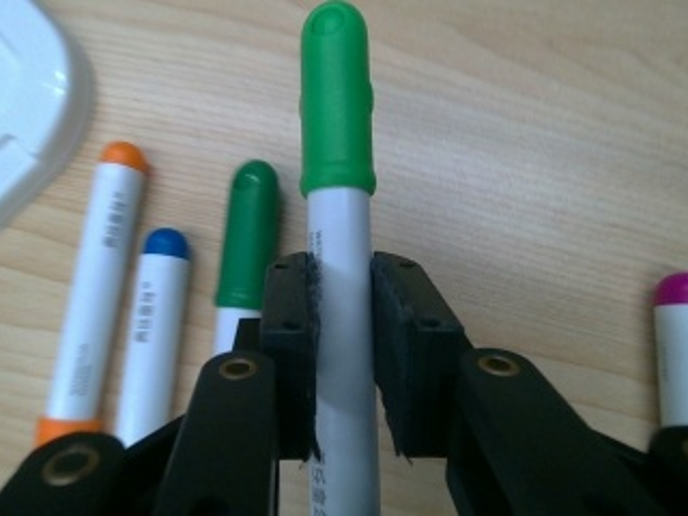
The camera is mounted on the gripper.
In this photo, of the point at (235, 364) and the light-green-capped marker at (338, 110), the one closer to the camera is the point at (235, 364).
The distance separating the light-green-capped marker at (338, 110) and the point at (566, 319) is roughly 10 cm.
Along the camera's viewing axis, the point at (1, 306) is 15 cm out.
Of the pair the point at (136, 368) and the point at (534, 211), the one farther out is the point at (534, 211).
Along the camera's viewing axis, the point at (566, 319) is 15 cm out.
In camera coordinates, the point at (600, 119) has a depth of 16 cm.
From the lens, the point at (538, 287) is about 15 cm away.
